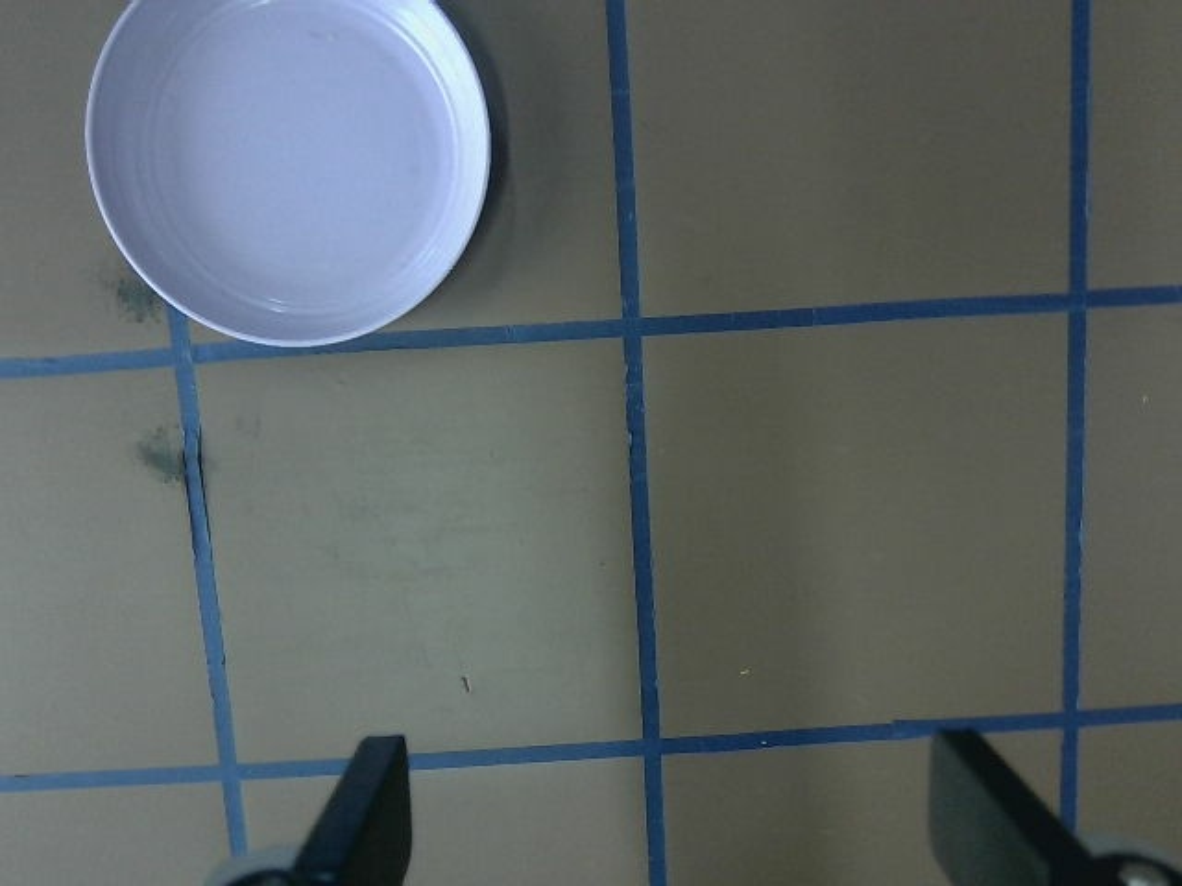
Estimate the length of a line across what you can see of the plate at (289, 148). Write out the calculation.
Physical size: about 19.6 cm
Opposite edges: (91, 172), (486, 172)
Size in the image = 486 - 91 = 395 px
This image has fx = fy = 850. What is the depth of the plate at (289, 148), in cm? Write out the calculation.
Distance = focal length * physical size / size in the image = 850 * 19.6 / 395 = 42.2 cm
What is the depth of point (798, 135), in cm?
44.7
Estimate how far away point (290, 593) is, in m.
0.475
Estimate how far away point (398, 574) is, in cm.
47.5
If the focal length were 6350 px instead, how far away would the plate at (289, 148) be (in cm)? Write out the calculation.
Distance = focal length * physical size / size in the image = 6350 * 19.6 / 395 = 315.1 cm
